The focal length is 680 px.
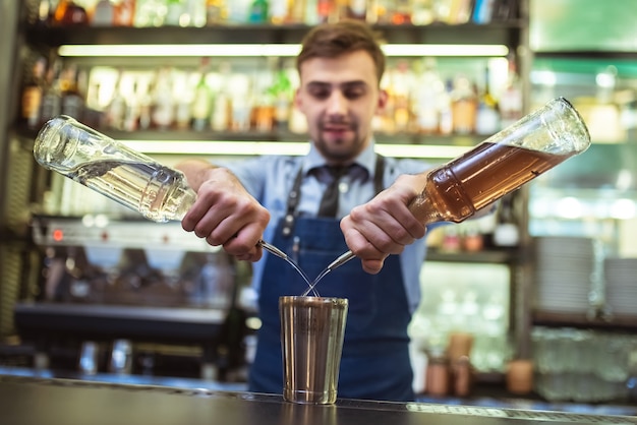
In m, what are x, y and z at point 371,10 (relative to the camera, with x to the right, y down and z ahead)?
(0.22, -0.84, 2.85)

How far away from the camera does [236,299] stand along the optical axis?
2.62 metres

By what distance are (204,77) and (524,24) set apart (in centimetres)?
133

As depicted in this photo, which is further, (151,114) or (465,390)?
(151,114)

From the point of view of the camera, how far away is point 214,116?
2826 mm

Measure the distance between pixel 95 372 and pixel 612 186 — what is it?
2.11 metres

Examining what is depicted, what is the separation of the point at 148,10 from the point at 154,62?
260 millimetres

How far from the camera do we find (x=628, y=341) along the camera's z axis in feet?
8.11

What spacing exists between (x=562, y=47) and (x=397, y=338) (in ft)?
5.88

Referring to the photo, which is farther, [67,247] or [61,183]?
[61,183]

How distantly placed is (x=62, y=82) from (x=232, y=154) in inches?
32.1

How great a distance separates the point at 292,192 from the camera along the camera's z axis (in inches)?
65.8

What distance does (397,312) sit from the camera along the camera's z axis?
5.05 ft

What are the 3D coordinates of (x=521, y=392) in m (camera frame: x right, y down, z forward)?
(0.70, 0.62, 2.36)

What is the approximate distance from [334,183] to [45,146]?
860 mm

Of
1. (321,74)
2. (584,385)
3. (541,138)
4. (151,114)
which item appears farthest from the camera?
(151,114)

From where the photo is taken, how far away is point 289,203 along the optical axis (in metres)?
1.66

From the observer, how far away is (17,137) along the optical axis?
9.45ft

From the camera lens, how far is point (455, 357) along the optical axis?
8.09 feet

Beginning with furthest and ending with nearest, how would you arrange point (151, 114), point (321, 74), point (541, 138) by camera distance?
point (151, 114)
point (321, 74)
point (541, 138)

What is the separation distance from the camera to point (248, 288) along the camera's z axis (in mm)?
2689

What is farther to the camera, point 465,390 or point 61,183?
point 61,183

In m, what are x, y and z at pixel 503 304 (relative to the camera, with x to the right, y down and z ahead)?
(0.76, 0.38, 2.83)
